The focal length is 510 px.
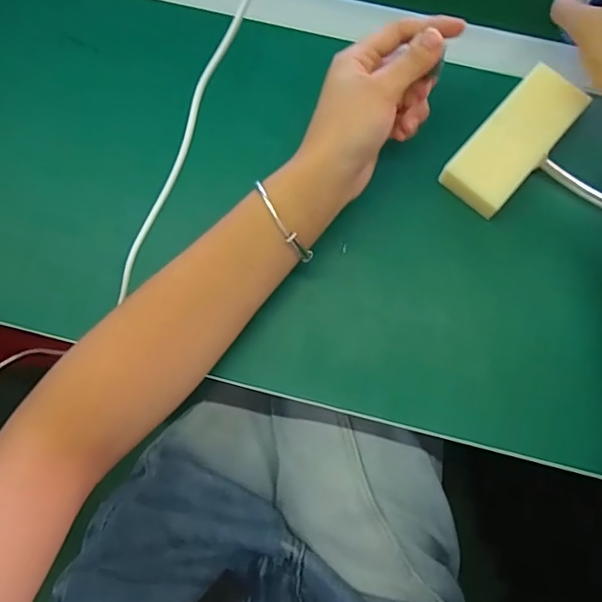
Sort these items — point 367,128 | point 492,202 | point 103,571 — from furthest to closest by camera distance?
point 103,571
point 492,202
point 367,128

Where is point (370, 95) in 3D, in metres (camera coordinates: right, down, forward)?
(0.043, -0.128, 0.301)

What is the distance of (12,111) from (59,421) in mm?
304

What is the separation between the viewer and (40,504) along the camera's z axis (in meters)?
0.30

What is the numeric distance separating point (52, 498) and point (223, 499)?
7.57 inches

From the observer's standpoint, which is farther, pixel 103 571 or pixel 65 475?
pixel 103 571

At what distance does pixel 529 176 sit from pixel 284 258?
0.20m

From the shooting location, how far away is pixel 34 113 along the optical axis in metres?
0.47

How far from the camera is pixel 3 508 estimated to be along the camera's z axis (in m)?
0.29

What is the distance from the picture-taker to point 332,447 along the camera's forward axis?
0.45 m

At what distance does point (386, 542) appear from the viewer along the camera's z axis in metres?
0.44

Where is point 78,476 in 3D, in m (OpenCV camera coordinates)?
(-0.128, 0.099, 0.319)

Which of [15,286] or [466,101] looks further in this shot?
[15,286]

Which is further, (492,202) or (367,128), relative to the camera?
(492,202)

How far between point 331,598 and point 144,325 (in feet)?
0.91

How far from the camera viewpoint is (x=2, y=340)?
696 mm

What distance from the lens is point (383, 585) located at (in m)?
0.44

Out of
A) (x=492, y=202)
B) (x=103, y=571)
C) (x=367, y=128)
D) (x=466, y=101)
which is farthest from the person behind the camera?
(x=103, y=571)

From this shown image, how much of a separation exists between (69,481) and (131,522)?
7.31 inches

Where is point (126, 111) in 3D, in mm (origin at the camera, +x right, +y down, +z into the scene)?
(-175, -194, 509)

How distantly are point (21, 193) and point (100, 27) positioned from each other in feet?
0.57

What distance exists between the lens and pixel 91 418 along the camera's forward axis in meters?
0.32

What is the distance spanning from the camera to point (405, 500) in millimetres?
443
